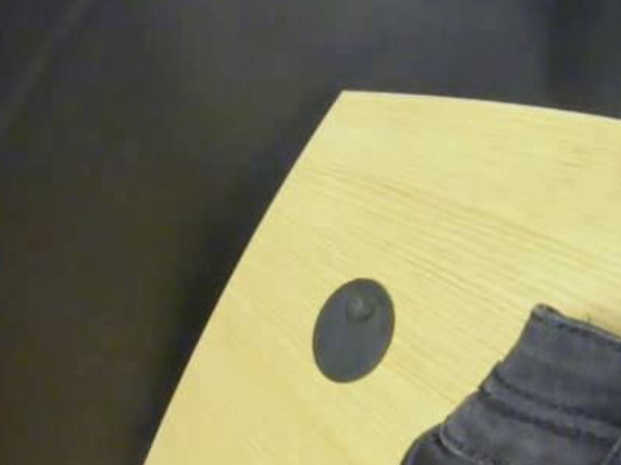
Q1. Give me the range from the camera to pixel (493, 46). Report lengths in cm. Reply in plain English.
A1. Its depth is about 46.0 cm.

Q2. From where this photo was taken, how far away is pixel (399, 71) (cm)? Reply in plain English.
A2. About 43.6 cm from the camera.

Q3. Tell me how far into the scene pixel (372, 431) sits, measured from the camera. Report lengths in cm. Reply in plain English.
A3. Its depth is about 20.5 cm.

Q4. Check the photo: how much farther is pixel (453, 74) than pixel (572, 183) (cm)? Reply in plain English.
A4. Looks like 26.9 cm.

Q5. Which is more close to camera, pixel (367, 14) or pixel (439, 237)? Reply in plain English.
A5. Looks like pixel (439, 237).

